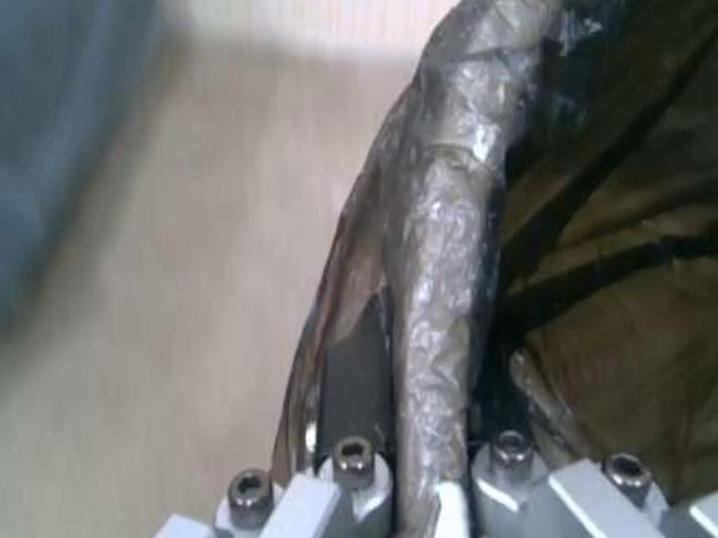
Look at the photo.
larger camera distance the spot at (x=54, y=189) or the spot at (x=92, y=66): spot at (x=92, y=66)
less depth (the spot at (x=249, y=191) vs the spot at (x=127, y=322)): spot at (x=127, y=322)
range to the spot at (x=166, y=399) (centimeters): 62.6
